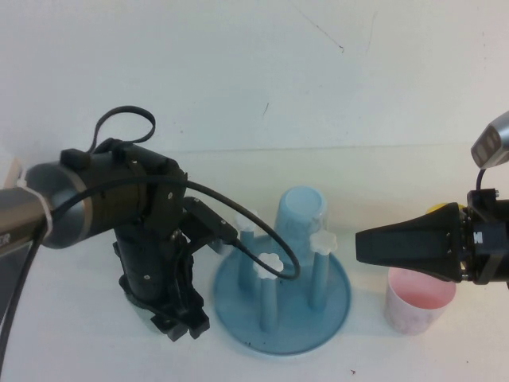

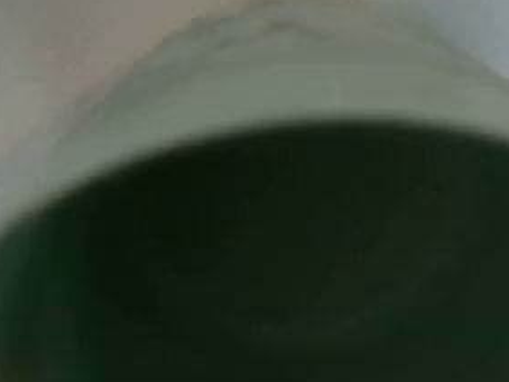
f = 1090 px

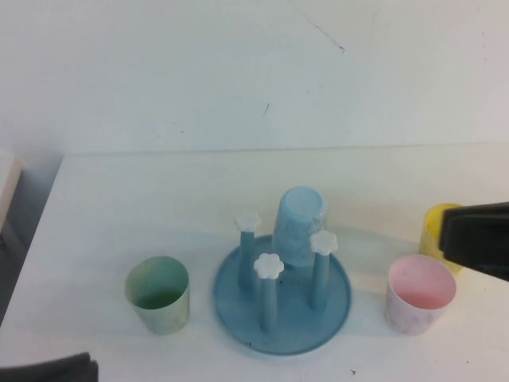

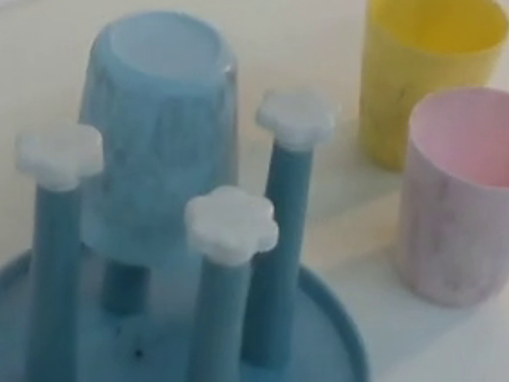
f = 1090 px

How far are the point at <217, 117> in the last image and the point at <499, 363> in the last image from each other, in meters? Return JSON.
{"estimate_m": 0.192}
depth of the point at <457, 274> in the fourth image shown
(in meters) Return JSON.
{"estimate_m": 0.533}
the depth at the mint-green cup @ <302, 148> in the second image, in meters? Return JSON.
{"estimate_m": 0.185}
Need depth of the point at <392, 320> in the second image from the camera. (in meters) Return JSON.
{"estimate_m": 0.194}
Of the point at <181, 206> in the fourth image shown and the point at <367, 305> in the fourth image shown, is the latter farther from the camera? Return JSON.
{"estimate": true}
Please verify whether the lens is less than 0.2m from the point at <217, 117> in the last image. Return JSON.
{"estimate": false}
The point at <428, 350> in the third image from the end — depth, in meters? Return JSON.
{"estimate_m": 0.186}
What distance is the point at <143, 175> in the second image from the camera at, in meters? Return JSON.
{"estimate_m": 0.187}
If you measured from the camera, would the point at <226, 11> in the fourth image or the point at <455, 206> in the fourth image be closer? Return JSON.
{"estimate": "point at <455, 206> in the fourth image"}
